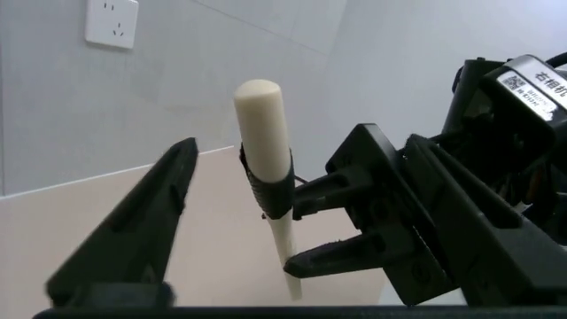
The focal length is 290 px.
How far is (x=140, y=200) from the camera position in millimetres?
90

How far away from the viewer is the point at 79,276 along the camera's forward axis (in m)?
0.068

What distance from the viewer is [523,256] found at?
71 millimetres

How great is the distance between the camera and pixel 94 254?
7.3cm

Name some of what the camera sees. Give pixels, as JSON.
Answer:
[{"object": "handle", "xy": [262, 124]}]

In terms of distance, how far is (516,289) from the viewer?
0.224 feet

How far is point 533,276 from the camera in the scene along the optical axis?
0.066m
